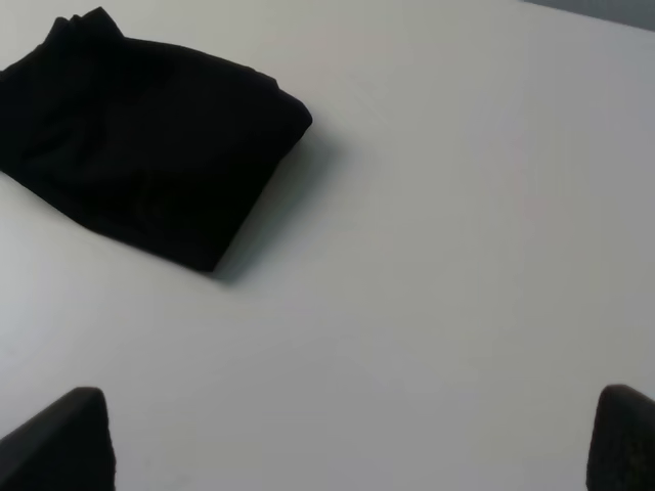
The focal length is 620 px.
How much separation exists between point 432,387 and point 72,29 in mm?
384

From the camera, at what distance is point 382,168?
19.41 inches

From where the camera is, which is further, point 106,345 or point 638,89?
point 638,89

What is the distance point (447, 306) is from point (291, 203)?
0.457ft

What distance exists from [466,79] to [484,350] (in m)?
0.248

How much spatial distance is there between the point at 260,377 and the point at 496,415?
15.3 centimetres

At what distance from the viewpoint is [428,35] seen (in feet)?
1.867

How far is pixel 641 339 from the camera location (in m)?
0.432

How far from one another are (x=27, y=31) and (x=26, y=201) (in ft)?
0.586

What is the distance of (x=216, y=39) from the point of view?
0.552m

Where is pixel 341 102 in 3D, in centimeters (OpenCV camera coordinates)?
(1.0, -12.2, 52.3)

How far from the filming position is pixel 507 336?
1.405 feet

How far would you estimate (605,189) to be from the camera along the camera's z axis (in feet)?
1.616

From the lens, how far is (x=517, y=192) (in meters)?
0.487

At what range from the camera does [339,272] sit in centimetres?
44.6

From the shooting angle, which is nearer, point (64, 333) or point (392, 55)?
point (64, 333)

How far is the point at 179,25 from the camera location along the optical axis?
21.99 inches

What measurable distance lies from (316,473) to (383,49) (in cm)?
36.4

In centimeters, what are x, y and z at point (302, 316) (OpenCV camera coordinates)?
(-1.9, 4.7, 42.8)

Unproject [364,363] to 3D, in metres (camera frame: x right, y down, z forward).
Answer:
(0.023, 0.077, 0.414)

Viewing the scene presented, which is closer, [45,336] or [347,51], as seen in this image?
[45,336]
